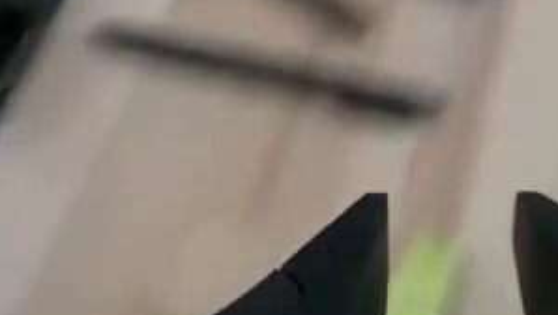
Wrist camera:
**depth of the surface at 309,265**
I'd say 79 mm.

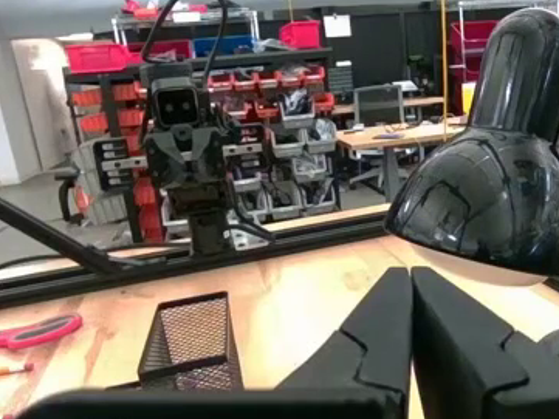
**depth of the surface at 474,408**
I'd say 59 mm.

